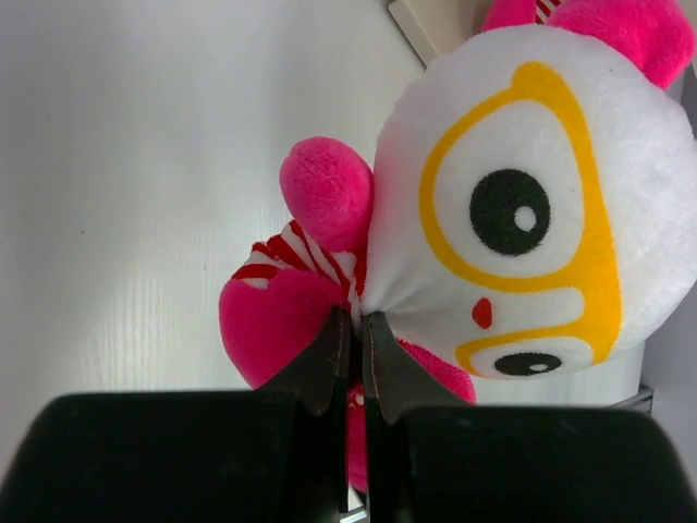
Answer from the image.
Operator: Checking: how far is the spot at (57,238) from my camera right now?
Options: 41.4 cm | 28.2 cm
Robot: 28.2 cm
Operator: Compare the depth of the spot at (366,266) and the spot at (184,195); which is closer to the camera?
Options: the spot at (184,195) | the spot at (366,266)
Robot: the spot at (366,266)
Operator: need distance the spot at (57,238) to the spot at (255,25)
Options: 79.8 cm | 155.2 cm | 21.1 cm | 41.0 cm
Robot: 21.1 cm
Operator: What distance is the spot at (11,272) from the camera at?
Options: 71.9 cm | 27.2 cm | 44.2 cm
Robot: 27.2 cm
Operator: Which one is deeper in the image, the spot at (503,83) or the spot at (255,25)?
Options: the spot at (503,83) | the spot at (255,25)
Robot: the spot at (255,25)
